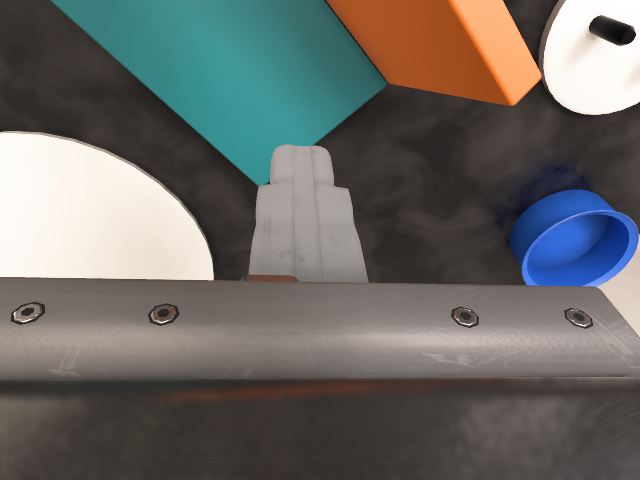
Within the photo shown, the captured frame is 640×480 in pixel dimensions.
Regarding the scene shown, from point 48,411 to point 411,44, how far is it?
0.692 feet

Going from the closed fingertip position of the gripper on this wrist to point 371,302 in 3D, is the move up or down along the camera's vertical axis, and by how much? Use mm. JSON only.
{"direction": "down", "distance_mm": 37}

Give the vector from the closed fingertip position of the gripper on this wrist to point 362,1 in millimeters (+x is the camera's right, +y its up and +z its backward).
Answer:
(28, 93, -55)

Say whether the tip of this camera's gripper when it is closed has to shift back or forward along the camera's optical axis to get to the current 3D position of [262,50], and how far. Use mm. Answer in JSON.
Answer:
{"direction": "forward", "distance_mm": 110}

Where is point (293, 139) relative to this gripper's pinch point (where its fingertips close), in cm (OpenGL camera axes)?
(-1.1, 4.5, -14.7)

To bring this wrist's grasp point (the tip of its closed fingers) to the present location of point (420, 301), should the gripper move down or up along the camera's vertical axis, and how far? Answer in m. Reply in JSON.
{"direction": "down", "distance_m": 0.037}

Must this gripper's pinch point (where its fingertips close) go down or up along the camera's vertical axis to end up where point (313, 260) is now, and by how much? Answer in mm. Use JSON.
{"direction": "down", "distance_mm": 31}

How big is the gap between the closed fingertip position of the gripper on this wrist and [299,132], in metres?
0.153

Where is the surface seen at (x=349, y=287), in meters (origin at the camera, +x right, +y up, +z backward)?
(0.005, -0.009, -0.079)

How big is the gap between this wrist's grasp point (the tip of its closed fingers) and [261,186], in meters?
0.035

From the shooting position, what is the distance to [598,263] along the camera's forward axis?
408mm

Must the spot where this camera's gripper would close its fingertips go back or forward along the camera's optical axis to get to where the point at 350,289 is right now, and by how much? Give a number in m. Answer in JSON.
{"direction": "back", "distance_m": 0.083}

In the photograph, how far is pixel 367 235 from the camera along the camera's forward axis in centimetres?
40.3

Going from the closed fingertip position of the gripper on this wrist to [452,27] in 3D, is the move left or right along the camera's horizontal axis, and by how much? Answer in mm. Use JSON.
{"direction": "right", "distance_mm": 59}

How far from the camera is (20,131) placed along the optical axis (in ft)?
1.073

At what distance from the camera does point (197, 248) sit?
1.300 ft

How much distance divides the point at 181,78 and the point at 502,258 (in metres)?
0.330

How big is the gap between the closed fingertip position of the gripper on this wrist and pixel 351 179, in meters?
0.208

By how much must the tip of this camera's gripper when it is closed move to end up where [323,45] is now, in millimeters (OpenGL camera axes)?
(9, 95, -110)

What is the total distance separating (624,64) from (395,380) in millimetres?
348
